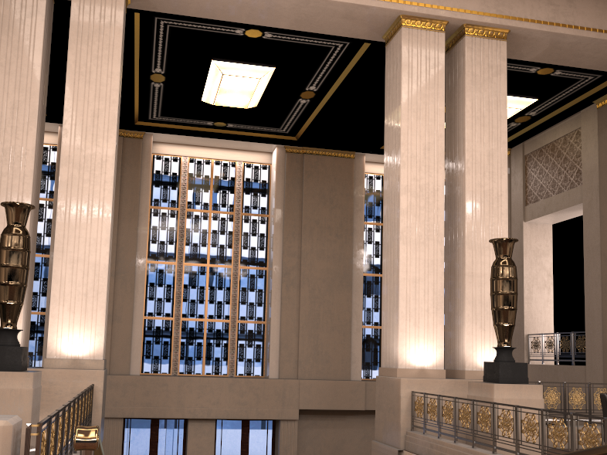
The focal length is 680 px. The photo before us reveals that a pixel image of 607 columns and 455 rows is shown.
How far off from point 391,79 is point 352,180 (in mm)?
6430

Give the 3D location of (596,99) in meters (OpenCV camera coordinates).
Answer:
(5.67, -2.46, 13.60)

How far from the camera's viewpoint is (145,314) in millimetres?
15980

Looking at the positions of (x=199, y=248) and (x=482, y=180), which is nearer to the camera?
(x=482, y=180)

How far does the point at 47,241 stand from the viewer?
1576 cm

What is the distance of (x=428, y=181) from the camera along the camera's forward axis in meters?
10.2

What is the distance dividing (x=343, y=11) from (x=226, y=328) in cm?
855

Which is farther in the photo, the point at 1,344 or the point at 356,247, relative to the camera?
the point at 356,247

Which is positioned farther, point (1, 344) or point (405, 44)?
point (405, 44)

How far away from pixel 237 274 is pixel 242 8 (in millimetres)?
7692

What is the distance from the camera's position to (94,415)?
822 centimetres

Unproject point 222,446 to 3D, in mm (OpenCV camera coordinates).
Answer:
(-1891, 5076, 15436)

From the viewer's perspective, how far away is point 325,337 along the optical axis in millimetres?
16259

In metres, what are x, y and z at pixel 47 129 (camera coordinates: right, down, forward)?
(-6.02, -2.30, 16.03)

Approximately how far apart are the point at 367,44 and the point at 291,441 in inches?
349

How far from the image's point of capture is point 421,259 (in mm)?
9945

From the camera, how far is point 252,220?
55.9ft

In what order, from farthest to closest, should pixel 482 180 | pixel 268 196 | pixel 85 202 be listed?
pixel 268 196 > pixel 482 180 > pixel 85 202

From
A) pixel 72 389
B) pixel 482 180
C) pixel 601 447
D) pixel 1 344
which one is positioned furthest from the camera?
pixel 482 180

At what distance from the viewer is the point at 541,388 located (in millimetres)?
8294

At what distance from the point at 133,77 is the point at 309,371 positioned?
770 centimetres

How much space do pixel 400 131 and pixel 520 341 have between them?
296 inches

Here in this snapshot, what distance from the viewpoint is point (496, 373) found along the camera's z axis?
8.41m
